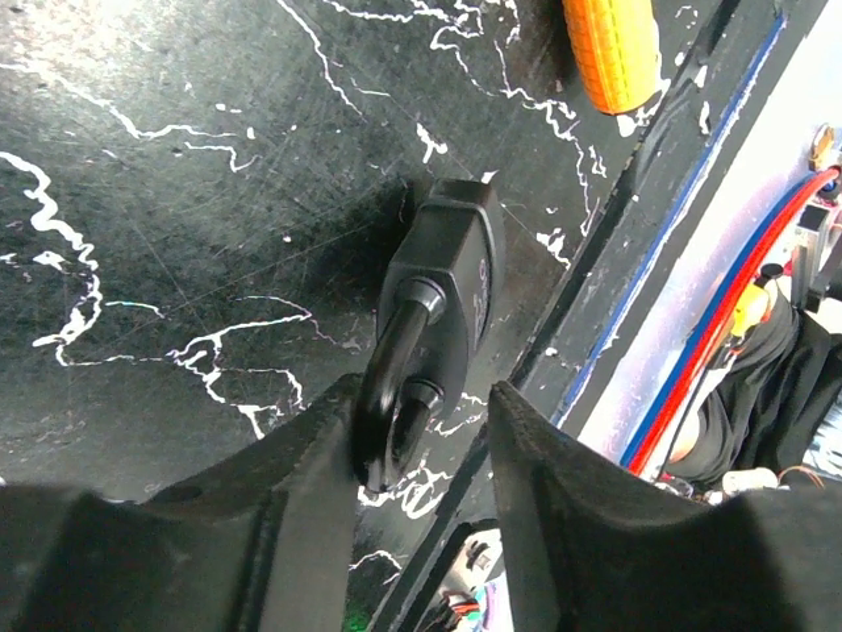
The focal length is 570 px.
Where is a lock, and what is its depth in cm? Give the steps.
Location: (442, 283)
Endpoints: (385, 490), (471, 182)
Size in pixels = √((471 - 385)² + (490 - 182)²) = 320 px
True size ≈ 8.8 cm
Depth = focal length · true size / size in pixels = 570 · 8.8 / 320 = 15.7 cm
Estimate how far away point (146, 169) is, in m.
0.115
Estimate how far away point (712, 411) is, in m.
1.009
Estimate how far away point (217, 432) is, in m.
0.160
